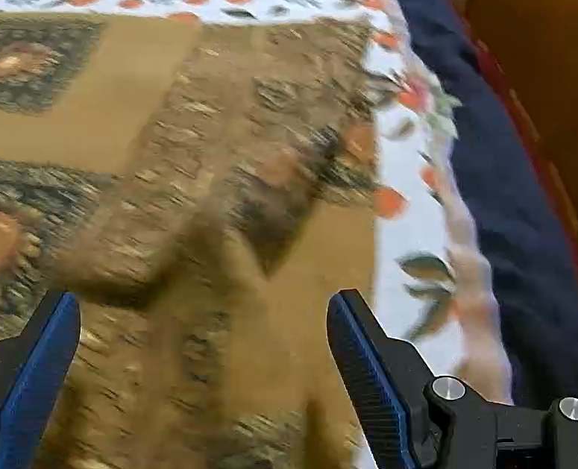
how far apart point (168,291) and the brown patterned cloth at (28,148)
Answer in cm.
11.2 cm
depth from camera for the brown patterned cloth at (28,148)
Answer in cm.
20.3 cm
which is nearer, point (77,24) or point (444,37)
point (77,24)
